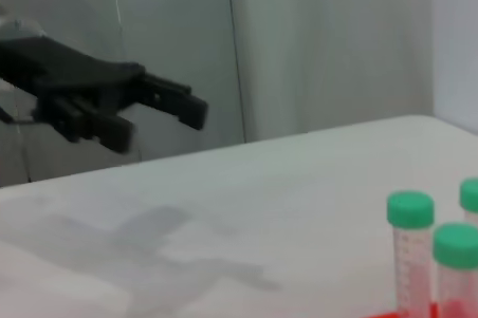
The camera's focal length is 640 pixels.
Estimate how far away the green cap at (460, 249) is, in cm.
32.7
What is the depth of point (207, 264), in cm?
53.0
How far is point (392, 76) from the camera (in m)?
1.256
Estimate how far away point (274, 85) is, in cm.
188.8
